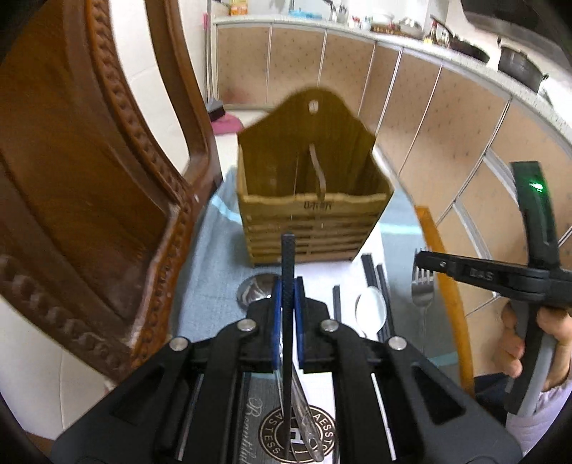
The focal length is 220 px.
Prompt: Find the depth of the black chopstick at pixel (x=287, y=271).
Response: 10.8 cm.

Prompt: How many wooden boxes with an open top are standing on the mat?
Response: There is one wooden box.

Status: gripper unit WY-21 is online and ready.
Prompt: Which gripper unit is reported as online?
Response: WY-21

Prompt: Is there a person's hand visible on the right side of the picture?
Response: Yes, gripping a black handle.

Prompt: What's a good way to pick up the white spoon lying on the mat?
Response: Grasp it by its handle.

Prompt: Tell me how far into the scene the wooden utensil holder at pixel (x=311, y=213) sits, measured from the camera.
Response: 20.7 cm.

